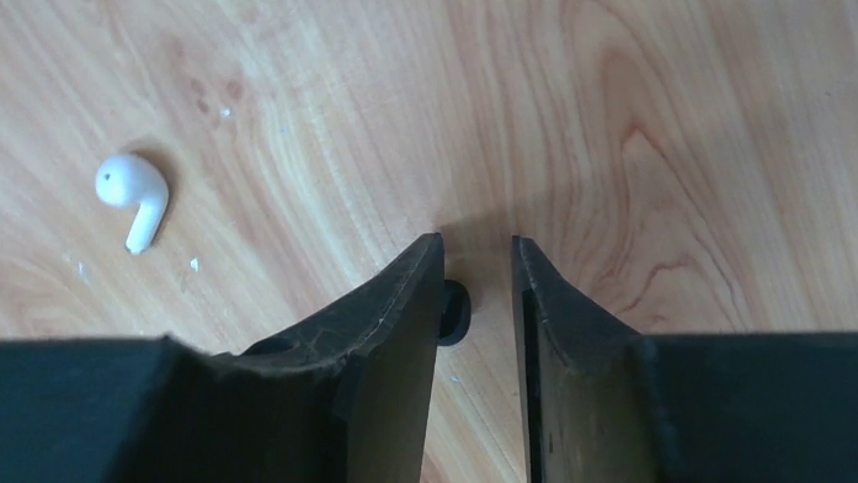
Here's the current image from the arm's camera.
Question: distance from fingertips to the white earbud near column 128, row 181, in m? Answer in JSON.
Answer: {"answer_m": 0.099}

